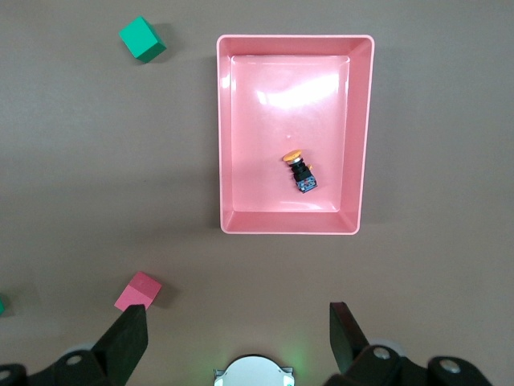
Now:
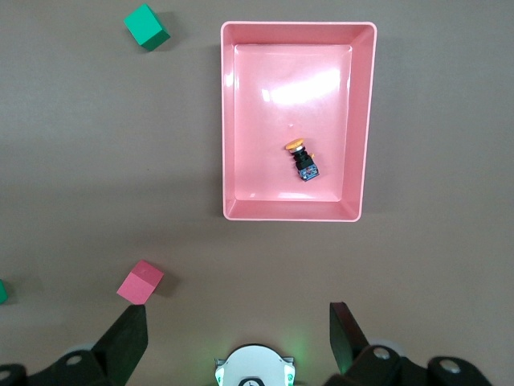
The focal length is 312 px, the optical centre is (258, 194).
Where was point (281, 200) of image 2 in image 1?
[279, 212]
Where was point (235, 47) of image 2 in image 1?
[232, 59]
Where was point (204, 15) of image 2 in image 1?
[200, 26]
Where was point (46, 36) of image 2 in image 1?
[41, 48]
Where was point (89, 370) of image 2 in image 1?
on the gripper
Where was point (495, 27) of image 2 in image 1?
[493, 38]
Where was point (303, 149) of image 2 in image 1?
[301, 160]
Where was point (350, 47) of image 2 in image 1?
[348, 57]
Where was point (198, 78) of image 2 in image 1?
[195, 89]
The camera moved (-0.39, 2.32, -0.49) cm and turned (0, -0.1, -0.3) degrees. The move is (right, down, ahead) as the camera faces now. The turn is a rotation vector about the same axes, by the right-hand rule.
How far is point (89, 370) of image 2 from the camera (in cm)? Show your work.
Same point in image 1: it moves with the camera, so can't triangulate
Depth ≈ 9.8 cm
